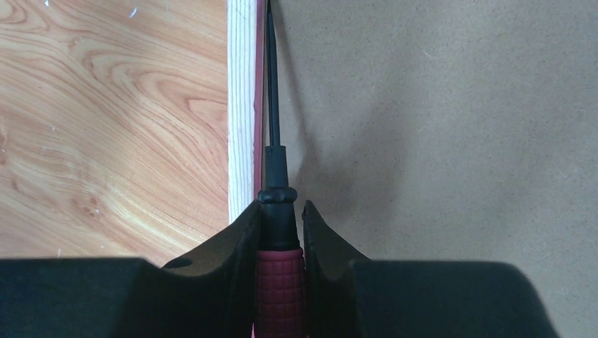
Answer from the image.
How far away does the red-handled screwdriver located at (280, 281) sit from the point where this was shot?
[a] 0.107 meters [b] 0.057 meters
a

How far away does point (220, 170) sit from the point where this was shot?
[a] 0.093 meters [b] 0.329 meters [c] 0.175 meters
c

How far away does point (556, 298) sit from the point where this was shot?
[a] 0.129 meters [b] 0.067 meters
a

